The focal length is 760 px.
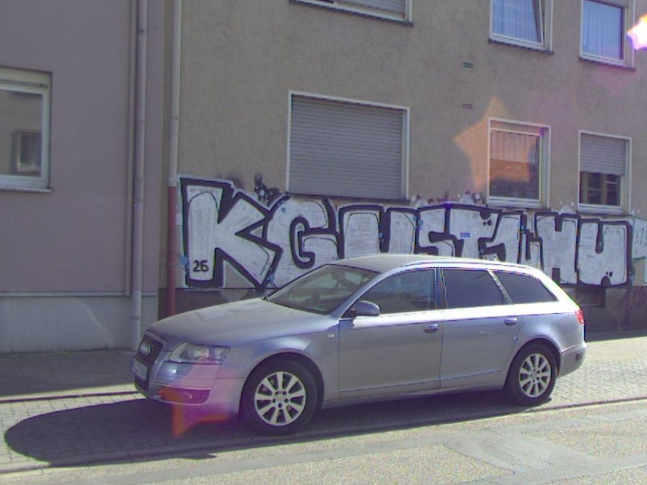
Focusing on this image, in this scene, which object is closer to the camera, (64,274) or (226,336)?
(226,336)

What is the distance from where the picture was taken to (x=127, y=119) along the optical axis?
10.2m

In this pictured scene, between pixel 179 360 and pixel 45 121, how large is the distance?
15.4 feet

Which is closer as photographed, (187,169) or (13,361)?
(13,361)

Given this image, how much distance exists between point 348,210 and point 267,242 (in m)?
1.40

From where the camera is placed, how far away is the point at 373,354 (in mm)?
6818

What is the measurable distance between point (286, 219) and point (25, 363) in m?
4.08

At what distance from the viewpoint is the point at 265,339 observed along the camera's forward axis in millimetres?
6389

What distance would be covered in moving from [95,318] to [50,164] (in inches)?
77.6

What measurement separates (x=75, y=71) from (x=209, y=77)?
1773 mm

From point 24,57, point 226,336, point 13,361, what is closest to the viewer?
point 226,336

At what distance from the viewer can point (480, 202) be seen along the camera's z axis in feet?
41.8

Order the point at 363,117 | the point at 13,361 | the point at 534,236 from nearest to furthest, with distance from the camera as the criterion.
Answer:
the point at 13,361 → the point at 363,117 → the point at 534,236

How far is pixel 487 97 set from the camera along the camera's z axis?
12836mm

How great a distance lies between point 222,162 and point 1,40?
3.06 m

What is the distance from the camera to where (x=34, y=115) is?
9.93 meters

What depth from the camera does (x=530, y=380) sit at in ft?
25.4

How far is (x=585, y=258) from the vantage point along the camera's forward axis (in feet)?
45.6

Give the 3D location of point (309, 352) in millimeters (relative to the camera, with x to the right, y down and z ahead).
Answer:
(-108, 915, 6568)

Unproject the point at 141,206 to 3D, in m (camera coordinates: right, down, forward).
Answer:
(-2.40, -0.45, 10.29)

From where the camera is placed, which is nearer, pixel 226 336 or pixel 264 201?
pixel 226 336

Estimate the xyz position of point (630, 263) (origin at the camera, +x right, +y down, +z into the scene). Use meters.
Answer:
(6.04, 0.40, 14.42)

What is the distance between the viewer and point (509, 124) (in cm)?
1329
